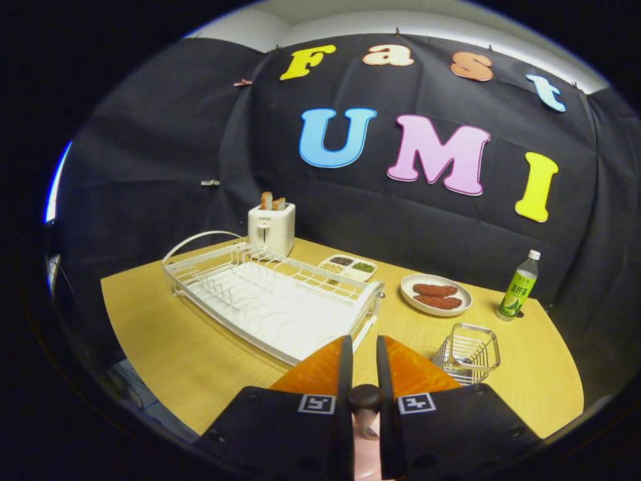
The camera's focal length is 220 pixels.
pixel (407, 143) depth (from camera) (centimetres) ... 65
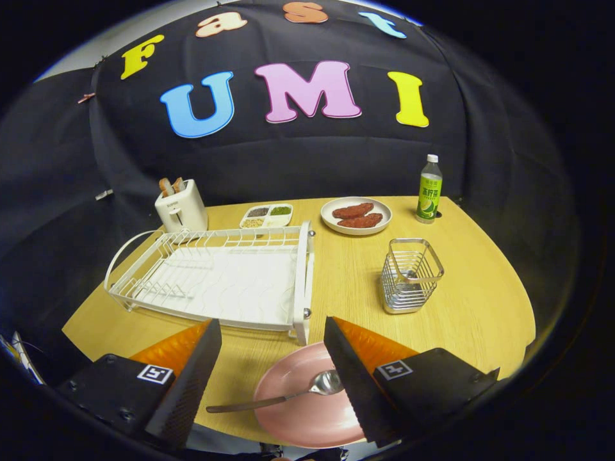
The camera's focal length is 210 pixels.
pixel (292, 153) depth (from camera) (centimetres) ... 71
